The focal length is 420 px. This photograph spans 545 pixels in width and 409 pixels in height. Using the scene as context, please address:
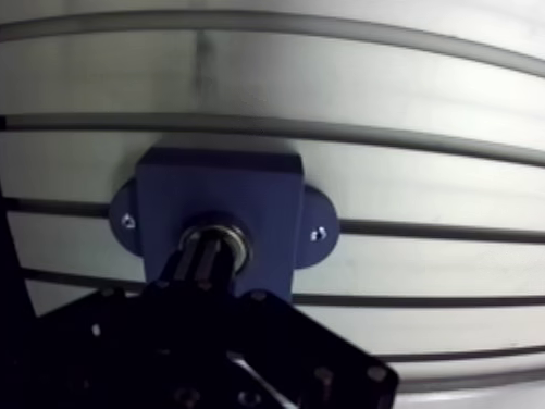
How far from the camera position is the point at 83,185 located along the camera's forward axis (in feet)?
0.688

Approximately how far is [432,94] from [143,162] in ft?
0.458

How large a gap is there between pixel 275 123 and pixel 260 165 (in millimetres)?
27

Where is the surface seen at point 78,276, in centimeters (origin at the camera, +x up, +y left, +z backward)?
(-4.6, 12.4, -24.4)

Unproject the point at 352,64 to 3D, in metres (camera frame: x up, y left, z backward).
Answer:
(0.064, -0.037, -0.181)

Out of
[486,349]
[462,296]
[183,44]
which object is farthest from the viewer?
[486,349]

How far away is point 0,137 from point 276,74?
0.157 meters

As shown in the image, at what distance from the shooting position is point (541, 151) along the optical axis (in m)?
0.203

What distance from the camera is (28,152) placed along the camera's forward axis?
201 millimetres

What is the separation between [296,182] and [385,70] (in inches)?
2.66

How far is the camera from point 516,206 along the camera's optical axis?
0.692ft

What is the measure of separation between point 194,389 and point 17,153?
0.186 metres

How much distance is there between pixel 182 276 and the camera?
14.4 cm

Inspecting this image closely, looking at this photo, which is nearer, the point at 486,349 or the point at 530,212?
the point at 530,212

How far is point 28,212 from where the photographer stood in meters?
0.218

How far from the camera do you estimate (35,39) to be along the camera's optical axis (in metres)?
0.175

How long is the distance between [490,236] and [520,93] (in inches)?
3.45

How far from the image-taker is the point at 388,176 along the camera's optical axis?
205mm

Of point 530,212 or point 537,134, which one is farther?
point 530,212

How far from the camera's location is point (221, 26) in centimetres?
18.0

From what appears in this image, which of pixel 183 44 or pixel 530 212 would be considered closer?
pixel 183 44

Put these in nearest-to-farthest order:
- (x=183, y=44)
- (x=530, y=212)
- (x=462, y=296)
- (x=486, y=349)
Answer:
(x=183, y=44) → (x=530, y=212) → (x=462, y=296) → (x=486, y=349)

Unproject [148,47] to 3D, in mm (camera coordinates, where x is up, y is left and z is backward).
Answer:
(73, 58, -179)
